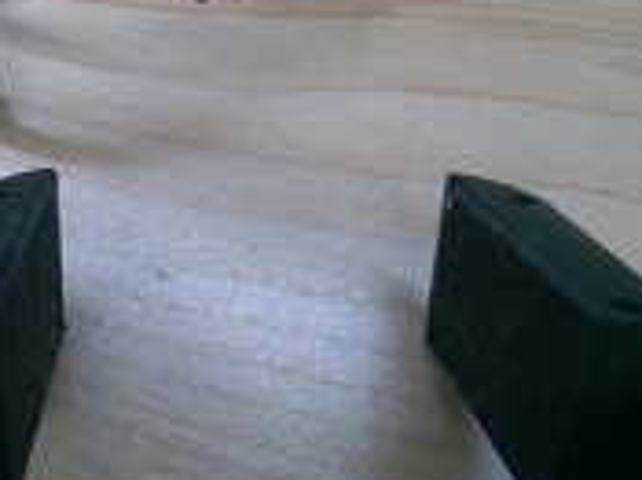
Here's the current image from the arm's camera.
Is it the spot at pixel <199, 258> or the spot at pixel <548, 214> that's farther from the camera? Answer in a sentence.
I'd go with the spot at pixel <199, 258>.
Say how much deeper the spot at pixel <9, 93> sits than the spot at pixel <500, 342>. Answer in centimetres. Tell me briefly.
3.3 cm, approximately.
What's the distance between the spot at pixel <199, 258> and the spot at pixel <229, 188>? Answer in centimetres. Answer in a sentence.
I get 1.2 cm.
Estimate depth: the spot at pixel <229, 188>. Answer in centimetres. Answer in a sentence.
The camera is 11.9 cm from the spot at pixel <229, 188>.
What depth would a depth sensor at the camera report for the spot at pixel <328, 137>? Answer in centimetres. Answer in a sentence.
That's 12.6 cm.
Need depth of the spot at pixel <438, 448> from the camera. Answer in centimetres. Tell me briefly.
Around 10.7 cm.
